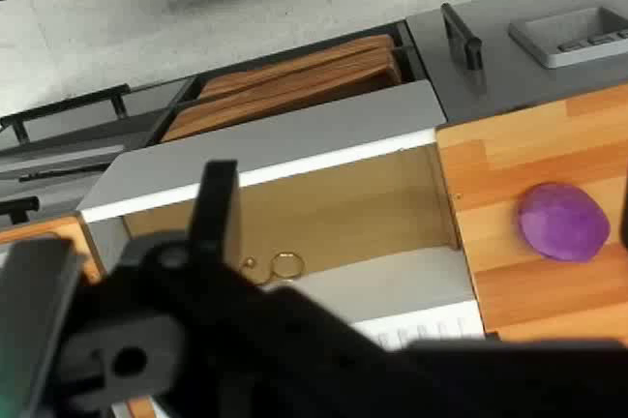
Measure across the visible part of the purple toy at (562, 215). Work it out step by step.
True size ≈ 6.5 cm
Endpoints: (562, 182), (562, 262)
Size in pixels = 262 − 182 = 80 px
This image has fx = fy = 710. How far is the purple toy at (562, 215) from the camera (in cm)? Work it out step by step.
Depth = focal length × true size / size in pixels = 710 × 6.5 / 80 = 57.7 cm
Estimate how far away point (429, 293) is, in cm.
66.5
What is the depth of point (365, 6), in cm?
115.4
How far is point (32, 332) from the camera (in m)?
0.093
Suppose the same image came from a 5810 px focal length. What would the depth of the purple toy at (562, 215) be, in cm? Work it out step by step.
Depth = focal length × true size / size in pixels = 5810 × 6.5 / 80 = 472.1 cm
